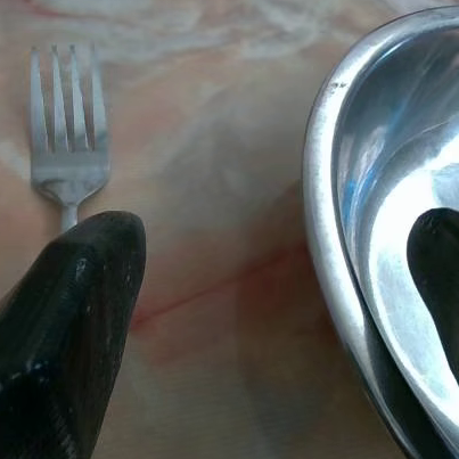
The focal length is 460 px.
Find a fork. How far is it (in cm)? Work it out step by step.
Pixel: (70, 154)
Edges: (31, 138), (107, 137)
Size in pixels = √((107 − 31)² + (138 − 137)²) = 76 px
Real size ≈ 2.3 cm
Depth = focal length × real size / size in pixels = 460 × 2.3 / 76 = 13.9 cm
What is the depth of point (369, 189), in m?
0.151
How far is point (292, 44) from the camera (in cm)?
19.5
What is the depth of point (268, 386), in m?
0.117
